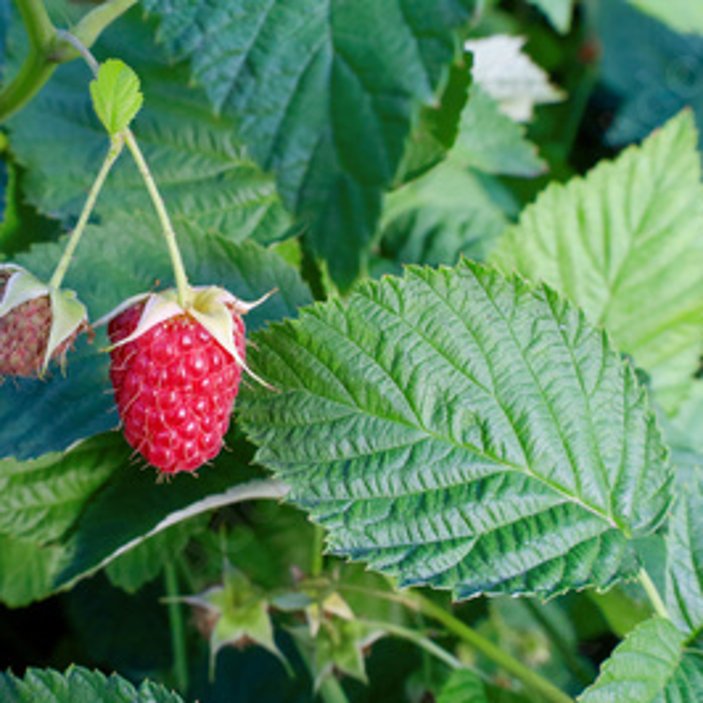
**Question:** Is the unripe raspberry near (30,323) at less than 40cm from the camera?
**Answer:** Yes

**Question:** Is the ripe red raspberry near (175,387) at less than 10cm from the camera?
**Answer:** No

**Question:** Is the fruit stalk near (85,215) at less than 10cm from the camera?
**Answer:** No

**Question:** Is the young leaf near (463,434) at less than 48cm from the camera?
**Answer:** Yes

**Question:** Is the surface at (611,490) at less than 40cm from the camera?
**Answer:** Yes

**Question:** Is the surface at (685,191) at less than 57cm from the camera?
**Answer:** Yes

